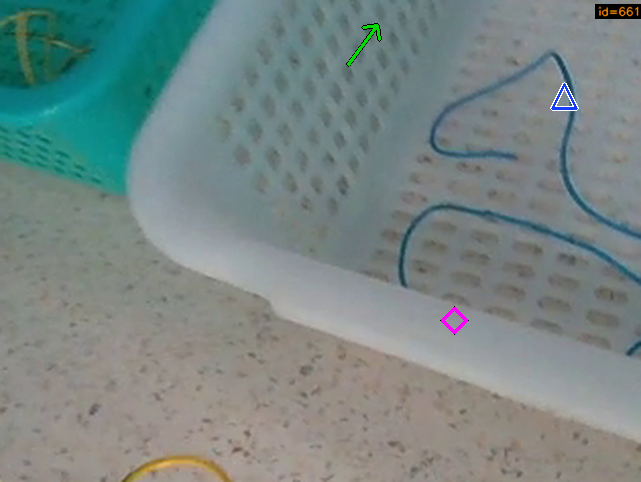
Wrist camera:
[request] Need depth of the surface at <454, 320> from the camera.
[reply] Around 18.7 cm.
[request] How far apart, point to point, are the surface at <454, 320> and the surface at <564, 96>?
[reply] Roughly 17.9 cm in a straight line.
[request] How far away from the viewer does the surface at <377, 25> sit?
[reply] 31.6 cm from the camera.
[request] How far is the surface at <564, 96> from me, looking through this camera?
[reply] It's about 33.6 cm away.
